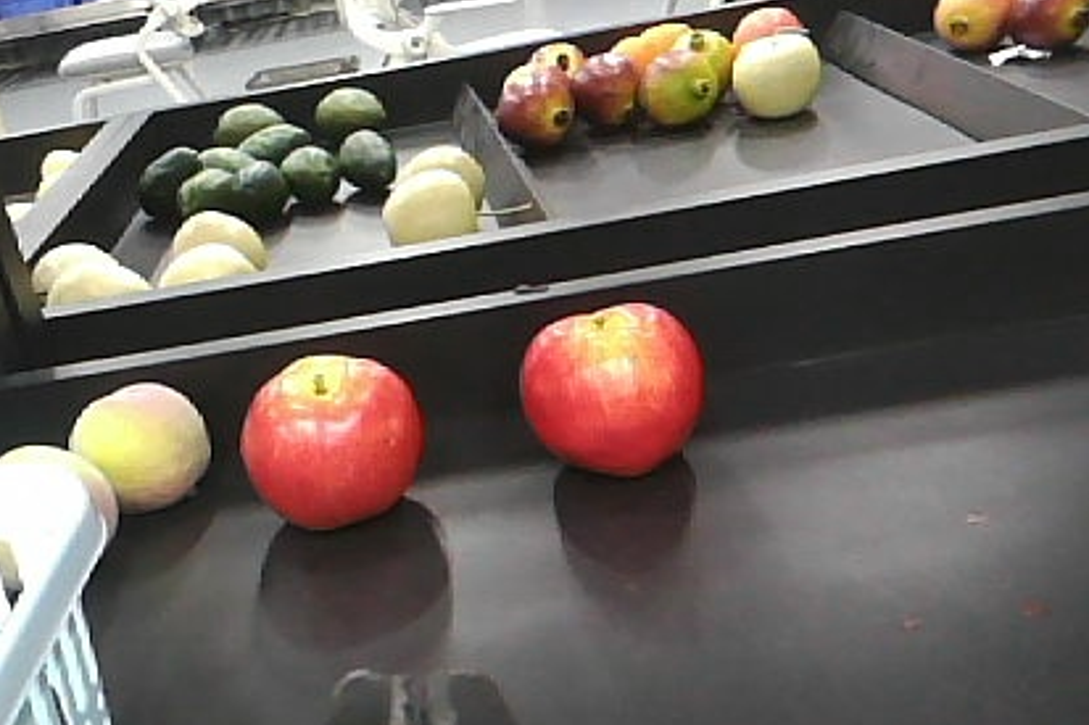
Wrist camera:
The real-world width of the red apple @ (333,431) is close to 0.098 m.
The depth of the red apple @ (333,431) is 0.673 m.
